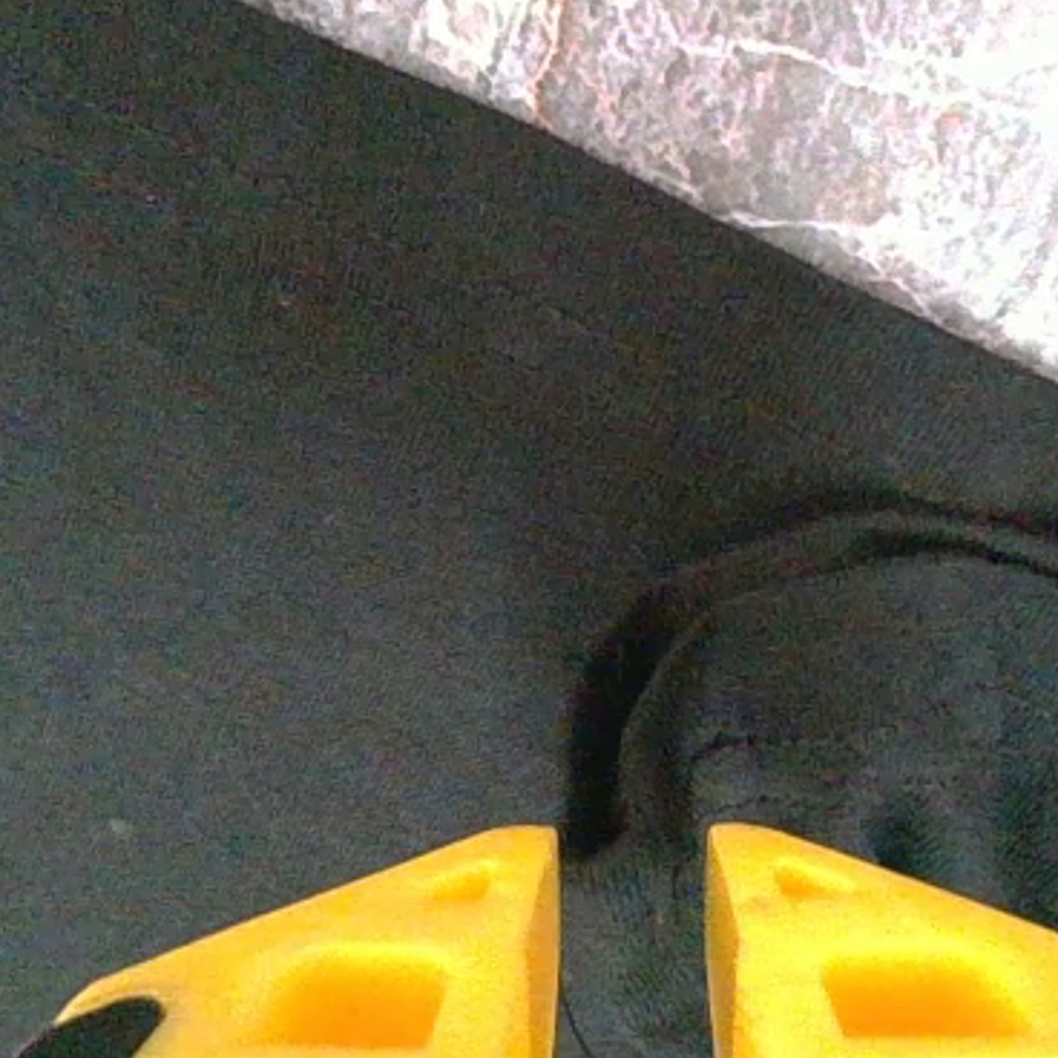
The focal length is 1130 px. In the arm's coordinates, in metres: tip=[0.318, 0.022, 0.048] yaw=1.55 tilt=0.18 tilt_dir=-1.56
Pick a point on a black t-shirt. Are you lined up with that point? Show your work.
Black t-shirt: at (878, 694)
Spot straight below the gripper: (683, 666)
Offset right in the image ~ 0.020 m
Offset up in the image ~ -0.001 m
Image right, in the arm's axes = (cos(yaw), sin(yaw)) = (cos(1.55), sin(1.55)) = (0.021, 1.000)
Image up, in the arm's axes = (-sin(yaw), cos(yaw)) = (-1.000, 0.021)
Move = offset right * image right + offset up * image up = 0.020 * (0.021, 1.000) + (-0.001) * (-1.000, 0.021) = (0.001, 0.020) m
Target = tip + move = (0.318, 0.022) + (0.001, 0.020) = (0.319, 0.042) m
Distance to move = sqrt(0.001**2 + 0.020**2) = 0.02002 m
Lined up (within 0.02 m)? 0.02002 >= 0.02, so no
